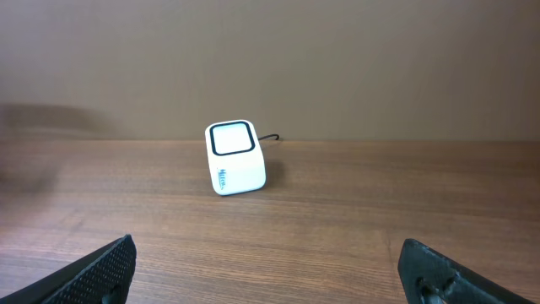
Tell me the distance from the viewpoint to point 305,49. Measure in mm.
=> Roughly 543 millimeters.
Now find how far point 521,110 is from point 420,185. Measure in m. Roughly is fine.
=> Just about 0.28 meters.
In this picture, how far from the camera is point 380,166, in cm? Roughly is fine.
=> The depth is 50 centimeters.
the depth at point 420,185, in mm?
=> The camera is 438 millimeters from point 420,185.
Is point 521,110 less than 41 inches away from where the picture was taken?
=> yes
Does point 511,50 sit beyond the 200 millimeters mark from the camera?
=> yes
